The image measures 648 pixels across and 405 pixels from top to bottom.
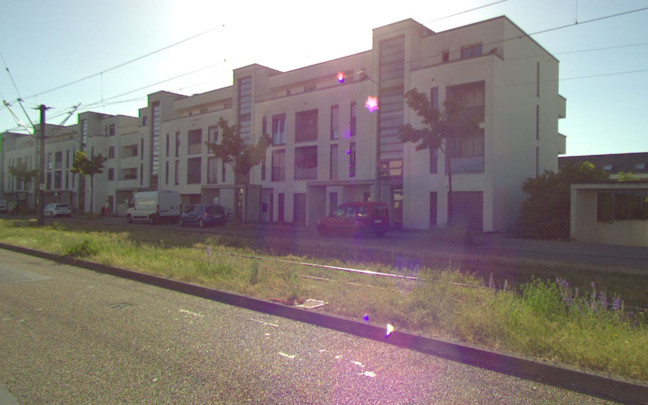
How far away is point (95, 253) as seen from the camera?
38.5 ft

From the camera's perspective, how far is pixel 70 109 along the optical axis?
29.7 m

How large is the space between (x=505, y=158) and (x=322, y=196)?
12.0m

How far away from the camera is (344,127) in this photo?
33.1 meters

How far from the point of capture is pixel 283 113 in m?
37.7

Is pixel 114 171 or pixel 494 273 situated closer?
pixel 494 273

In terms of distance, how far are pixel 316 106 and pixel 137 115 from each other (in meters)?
31.2

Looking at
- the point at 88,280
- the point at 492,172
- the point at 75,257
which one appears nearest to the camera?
the point at 88,280

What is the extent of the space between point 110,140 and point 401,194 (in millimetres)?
46624

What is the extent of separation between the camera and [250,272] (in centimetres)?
950

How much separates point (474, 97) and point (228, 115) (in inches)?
906

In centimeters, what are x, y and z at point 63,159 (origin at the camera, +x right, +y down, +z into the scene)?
(-3640, -581, 6785)

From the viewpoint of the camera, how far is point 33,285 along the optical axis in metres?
8.57

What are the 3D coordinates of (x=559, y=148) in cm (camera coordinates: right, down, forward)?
(1777, -396, 3442)

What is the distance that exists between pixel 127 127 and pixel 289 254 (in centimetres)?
5420

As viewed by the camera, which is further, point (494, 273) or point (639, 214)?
point (639, 214)

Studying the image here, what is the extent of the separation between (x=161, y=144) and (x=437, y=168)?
110ft

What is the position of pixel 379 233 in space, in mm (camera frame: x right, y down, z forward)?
(2665, 1443, 22212)

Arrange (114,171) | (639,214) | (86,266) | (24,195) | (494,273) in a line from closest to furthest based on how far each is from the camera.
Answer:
1. (494,273)
2. (86,266)
3. (639,214)
4. (114,171)
5. (24,195)

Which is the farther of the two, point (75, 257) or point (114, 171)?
point (114, 171)

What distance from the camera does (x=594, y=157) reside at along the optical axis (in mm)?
68265

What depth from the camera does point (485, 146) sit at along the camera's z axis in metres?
25.8

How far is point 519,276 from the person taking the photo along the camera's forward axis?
407 inches
